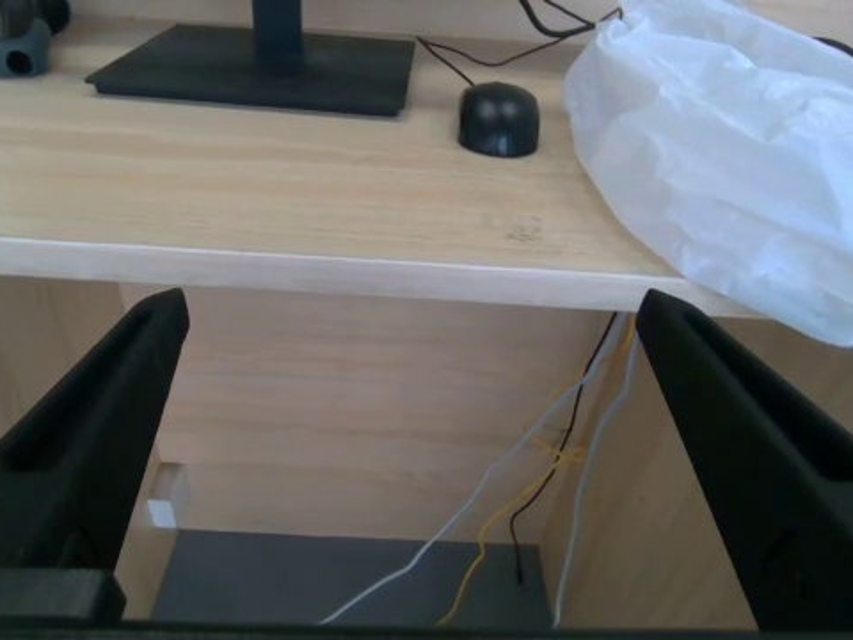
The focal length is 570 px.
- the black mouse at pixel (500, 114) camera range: 358 mm.
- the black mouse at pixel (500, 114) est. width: 50 mm.
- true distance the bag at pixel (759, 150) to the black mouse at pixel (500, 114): 172 mm.
